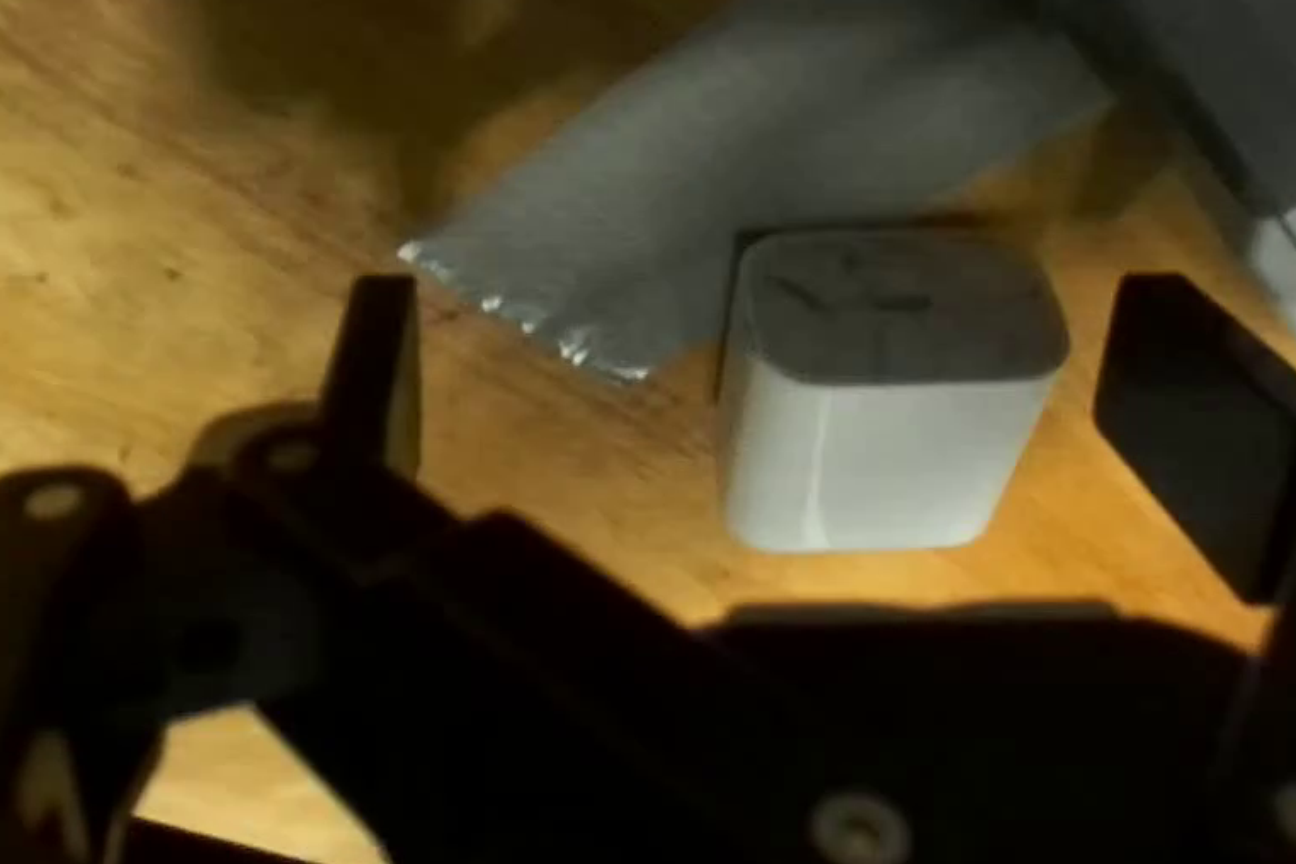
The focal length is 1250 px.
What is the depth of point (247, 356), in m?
0.203
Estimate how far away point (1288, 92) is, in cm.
12.8
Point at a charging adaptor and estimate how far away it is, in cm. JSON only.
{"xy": [885, 449], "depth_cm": 17.5}
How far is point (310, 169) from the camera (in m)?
0.174
